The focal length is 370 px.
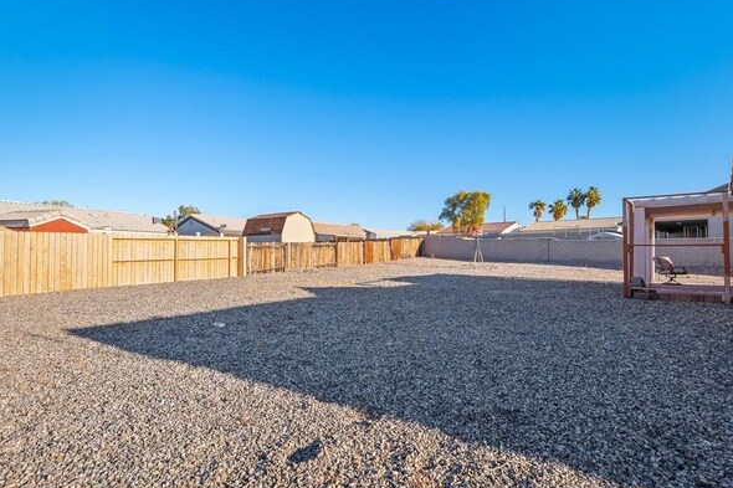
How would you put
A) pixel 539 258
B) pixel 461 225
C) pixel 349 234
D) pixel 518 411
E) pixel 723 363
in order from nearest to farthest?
pixel 518 411
pixel 723 363
pixel 539 258
pixel 349 234
pixel 461 225

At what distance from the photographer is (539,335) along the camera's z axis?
568cm

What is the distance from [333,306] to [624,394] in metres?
5.85

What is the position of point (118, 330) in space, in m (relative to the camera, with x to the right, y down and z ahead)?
(-4.11, 1.45, 5.97)

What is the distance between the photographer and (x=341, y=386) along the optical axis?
12.1ft

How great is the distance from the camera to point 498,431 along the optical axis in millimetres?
2790

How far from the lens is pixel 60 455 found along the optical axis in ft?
7.97

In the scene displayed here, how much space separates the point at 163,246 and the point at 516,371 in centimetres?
1262

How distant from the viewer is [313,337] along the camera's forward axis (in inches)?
223

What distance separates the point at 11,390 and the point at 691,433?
5.92m

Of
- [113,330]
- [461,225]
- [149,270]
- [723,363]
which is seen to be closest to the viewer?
[723,363]

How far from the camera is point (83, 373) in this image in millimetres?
3993

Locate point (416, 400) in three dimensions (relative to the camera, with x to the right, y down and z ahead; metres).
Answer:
(0.45, 1.43, 3.35)

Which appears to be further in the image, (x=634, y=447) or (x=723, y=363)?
(x=723, y=363)

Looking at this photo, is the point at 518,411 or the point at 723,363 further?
the point at 723,363

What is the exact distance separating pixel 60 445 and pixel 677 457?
4.22m

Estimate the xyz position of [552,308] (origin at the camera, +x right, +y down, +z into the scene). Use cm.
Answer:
(397, 139, 798)

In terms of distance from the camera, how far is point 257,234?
33.6 metres

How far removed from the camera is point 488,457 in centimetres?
245

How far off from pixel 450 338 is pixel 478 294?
4.79 meters

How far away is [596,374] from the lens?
13.1 feet

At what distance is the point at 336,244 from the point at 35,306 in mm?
14003

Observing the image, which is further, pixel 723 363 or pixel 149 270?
pixel 149 270
